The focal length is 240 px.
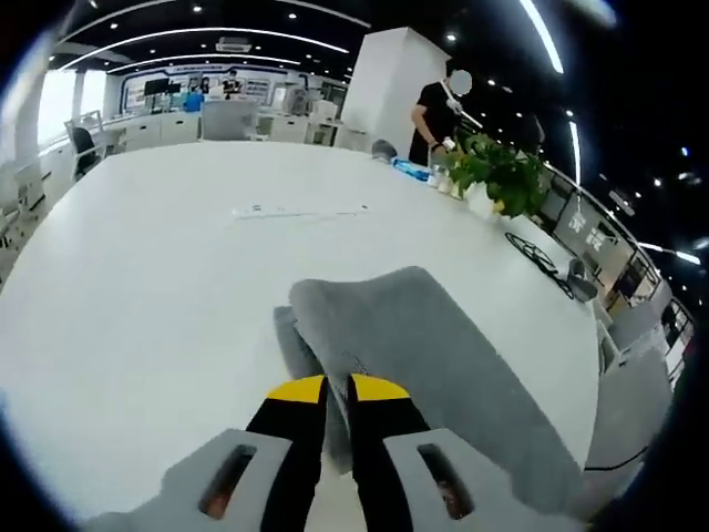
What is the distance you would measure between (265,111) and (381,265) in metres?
2.998

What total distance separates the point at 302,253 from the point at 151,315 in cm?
18.4

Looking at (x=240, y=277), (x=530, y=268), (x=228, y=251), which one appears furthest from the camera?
(x=530, y=268)

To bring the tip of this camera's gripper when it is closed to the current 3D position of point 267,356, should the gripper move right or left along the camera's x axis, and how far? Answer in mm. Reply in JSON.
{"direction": "left", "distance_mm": 57}

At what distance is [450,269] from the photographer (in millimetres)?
342

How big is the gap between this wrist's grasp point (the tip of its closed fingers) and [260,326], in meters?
0.089

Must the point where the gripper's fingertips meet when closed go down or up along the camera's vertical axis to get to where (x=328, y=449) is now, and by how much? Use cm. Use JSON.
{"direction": "down", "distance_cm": 6.4}

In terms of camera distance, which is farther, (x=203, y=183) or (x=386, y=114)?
(x=386, y=114)

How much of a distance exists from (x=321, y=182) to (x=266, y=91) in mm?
6404

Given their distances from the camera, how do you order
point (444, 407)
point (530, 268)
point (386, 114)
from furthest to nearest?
point (386, 114) → point (530, 268) → point (444, 407)

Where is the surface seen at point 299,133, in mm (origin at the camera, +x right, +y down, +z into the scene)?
(-519, -1507, 2262)

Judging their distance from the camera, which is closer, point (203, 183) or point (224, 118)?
point (203, 183)

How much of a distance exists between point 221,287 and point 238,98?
10.878ft

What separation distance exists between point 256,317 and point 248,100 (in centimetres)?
249.6

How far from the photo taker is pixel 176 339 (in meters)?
0.144

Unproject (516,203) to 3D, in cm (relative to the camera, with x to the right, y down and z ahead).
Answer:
(51.5, -19.8, 54.9)

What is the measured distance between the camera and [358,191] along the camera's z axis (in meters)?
0.513

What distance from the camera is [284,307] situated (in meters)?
0.205

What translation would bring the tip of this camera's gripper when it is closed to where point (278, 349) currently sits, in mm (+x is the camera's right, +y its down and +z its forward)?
(-50, 12, 46)

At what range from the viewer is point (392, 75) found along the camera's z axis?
236.3 centimetres

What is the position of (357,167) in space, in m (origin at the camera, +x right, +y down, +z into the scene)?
(0.035, -0.324, 0.703)

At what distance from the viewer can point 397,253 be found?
0.335 metres

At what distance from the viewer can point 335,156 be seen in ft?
2.508

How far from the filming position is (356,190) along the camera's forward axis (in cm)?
51.5

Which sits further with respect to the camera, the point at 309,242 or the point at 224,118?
the point at 224,118

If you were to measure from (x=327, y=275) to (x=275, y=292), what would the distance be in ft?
0.206

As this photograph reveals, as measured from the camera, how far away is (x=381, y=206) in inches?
18.52
